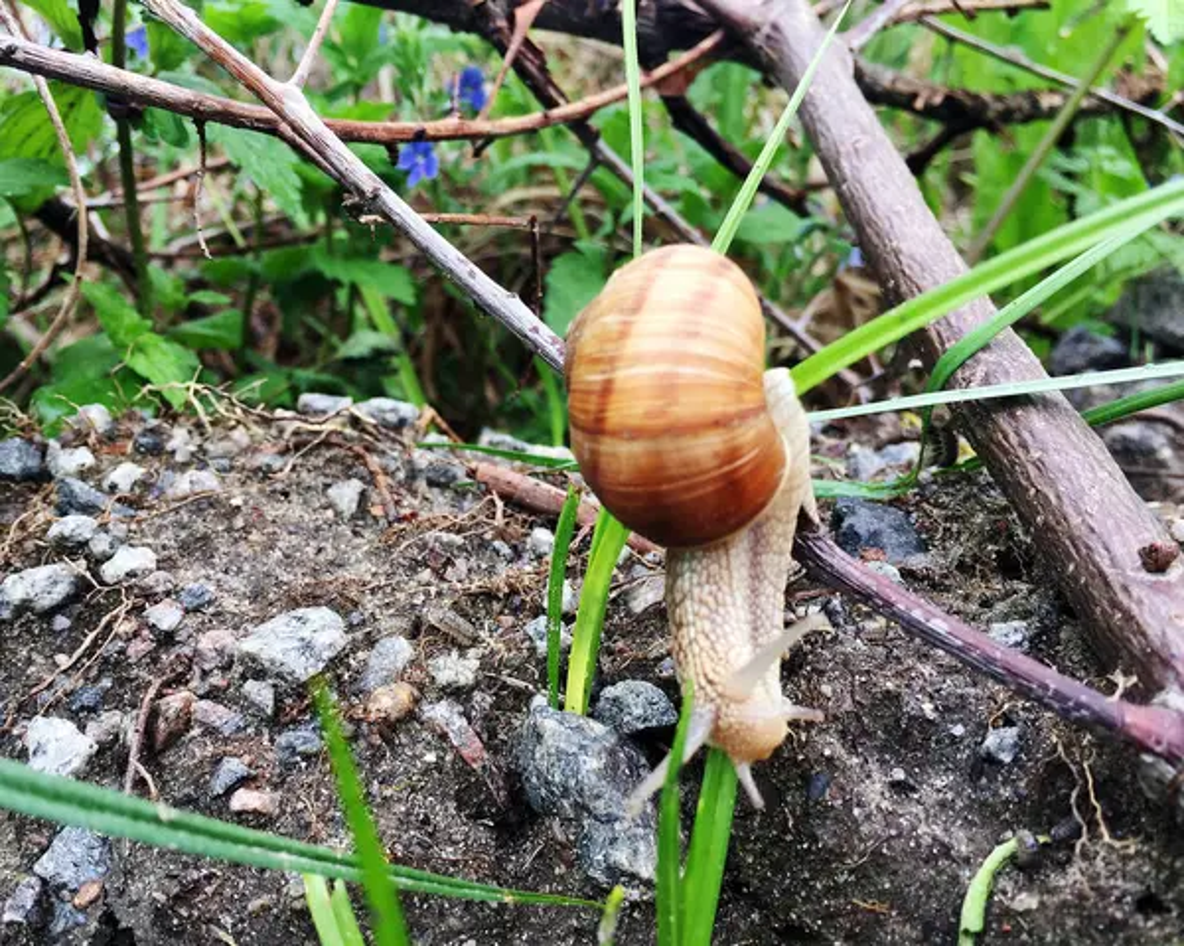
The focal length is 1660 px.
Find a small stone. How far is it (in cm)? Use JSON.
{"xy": [296, 642], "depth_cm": 25.4}
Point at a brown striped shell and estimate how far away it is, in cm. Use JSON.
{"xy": [675, 399], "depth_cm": 21.0}
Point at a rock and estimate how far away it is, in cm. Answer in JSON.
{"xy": [589, 790], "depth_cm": 23.1}
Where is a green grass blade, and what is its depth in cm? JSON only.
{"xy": [557, 591], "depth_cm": 23.9}
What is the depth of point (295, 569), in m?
0.277
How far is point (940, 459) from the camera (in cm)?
28.4
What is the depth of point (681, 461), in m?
0.210
